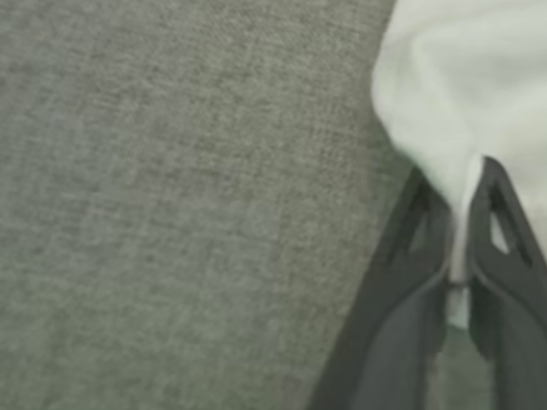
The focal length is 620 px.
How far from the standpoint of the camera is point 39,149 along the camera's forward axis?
0.109 metres

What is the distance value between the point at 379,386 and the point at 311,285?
0.120 feet

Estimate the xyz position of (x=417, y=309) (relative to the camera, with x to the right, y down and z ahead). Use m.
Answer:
(0.017, 0.013, 0.072)

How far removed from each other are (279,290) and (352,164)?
2.4 cm

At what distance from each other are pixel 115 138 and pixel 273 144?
2.5 centimetres

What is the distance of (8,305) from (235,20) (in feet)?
0.192

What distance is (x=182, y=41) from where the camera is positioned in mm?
114

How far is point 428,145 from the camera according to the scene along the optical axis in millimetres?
95

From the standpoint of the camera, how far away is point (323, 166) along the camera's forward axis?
10.6 cm

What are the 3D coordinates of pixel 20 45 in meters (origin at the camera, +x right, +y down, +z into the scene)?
(-0.042, -0.028, 0.115)

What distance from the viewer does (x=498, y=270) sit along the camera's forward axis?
75 mm

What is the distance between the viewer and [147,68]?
11.3 centimetres

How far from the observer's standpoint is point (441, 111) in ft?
0.329

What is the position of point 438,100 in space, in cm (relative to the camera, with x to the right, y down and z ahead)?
(2.8, -1.8, 10.1)

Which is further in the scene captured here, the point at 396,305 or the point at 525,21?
the point at 525,21

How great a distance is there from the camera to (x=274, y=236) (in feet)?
0.336

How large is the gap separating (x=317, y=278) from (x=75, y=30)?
61 millimetres

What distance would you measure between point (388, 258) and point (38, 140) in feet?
0.202

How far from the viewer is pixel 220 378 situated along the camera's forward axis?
9.7 centimetres
